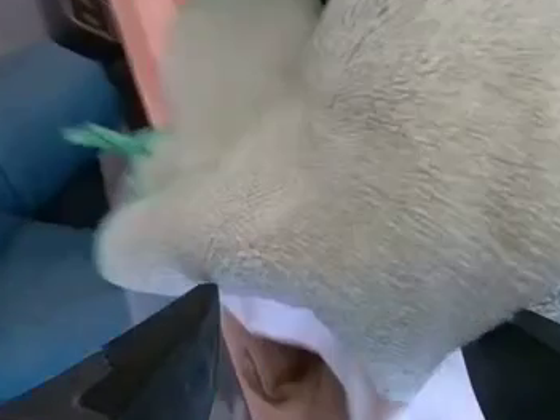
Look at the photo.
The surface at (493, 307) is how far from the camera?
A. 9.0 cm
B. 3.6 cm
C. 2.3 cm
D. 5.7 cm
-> A. 9.0 cm
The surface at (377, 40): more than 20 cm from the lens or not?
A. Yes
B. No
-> B. No
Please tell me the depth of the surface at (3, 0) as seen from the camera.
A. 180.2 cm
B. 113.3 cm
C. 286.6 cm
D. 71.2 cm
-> A. 180.2 cm
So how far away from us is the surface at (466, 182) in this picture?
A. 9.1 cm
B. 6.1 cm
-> A. 9.1 cm
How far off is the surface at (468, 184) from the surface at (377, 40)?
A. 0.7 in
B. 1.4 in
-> B. 1.4 in
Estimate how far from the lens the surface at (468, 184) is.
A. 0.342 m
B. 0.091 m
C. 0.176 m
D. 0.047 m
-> B. 0.091 m
